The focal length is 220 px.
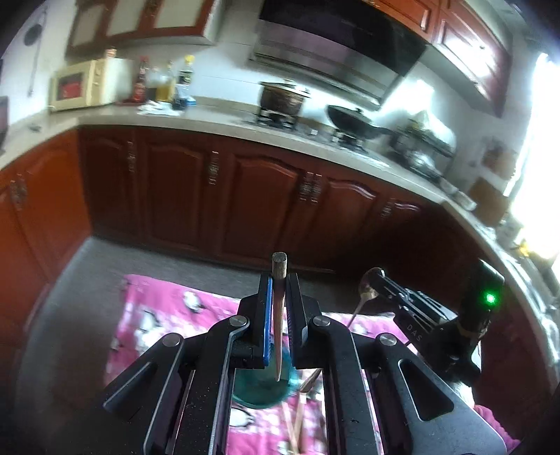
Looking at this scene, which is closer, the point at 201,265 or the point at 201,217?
the point at 201,217

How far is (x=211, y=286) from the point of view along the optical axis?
1112mm

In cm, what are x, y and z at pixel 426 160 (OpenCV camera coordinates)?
(102.3, -47.2, 116.1)

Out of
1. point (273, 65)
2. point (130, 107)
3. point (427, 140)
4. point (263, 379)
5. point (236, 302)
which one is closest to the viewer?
point (263, 379)

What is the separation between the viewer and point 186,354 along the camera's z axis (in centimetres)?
6.4

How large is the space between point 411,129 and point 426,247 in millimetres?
795

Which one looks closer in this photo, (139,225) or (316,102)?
(139,225)

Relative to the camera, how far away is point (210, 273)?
3.828 ft

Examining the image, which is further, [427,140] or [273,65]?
[427,140]

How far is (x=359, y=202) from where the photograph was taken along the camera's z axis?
973 millimetres

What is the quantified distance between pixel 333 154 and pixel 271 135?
0.841 feet

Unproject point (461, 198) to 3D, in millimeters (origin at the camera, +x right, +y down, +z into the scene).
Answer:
(1194, -200, 1008)

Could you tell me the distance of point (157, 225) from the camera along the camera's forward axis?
100.4 centimetres

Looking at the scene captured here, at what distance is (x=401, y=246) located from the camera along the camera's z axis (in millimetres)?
1160

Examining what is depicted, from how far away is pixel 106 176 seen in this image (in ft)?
2.64

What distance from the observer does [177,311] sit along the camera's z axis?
0.38m

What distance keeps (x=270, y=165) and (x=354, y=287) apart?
3.245ft

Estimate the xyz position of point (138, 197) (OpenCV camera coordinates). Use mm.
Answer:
(-677, -155, 896)

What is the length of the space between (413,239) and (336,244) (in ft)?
1.68

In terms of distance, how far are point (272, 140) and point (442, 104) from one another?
1.43m

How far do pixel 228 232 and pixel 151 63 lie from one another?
3.474 ft

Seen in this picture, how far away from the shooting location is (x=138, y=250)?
3.649ft

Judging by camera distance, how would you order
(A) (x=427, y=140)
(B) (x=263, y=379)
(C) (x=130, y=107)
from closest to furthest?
(B) (x=263, y=379) < (C) (x=130, y=107) < (A) (x=427, y=140)
